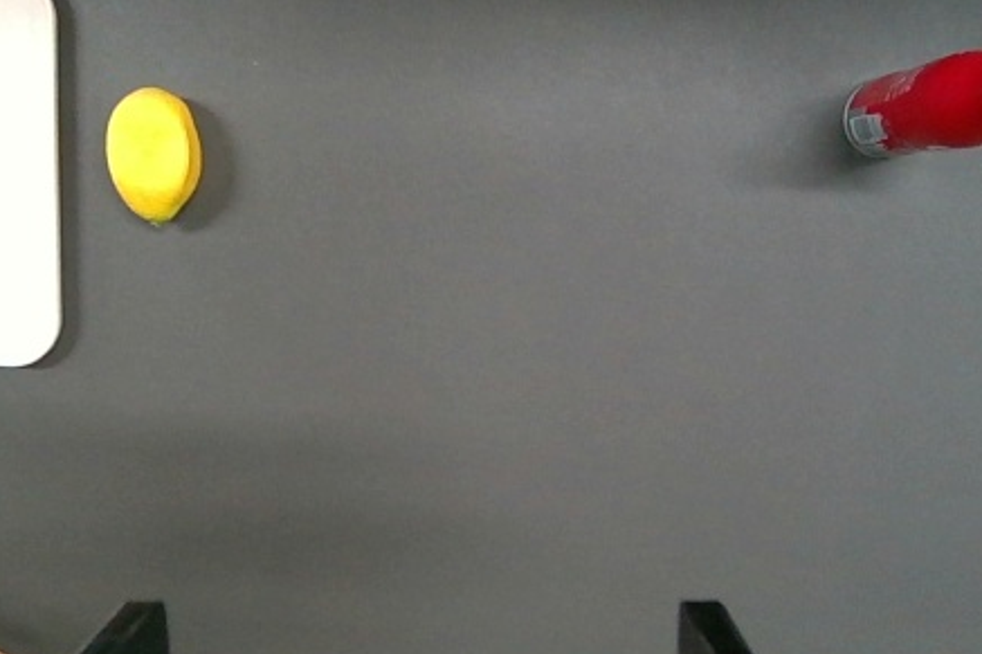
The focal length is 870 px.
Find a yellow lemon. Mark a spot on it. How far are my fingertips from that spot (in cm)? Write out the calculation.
Where the fingertips would meet: pixel (414, 617), depth ≈ 15.5 cm
Yellow lemon: pixel (156, 156), depth ≈ 54.7 cm
Forward = object depth - fingertip depth = 54.7 - 15.5 = 39.2 cm
Right of the fingertips ≈ -18.8 cm
Down from the fingertips ≈ -15.7 cm
Total distance = sqrt(forward^2 + right^2 + down^2) = sqrt(39.2^2 + (-18.8)^2 + (-15.7)^2) = 46.2 cm
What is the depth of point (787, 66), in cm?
57.7
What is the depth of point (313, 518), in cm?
62.0
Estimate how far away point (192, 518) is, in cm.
62.1
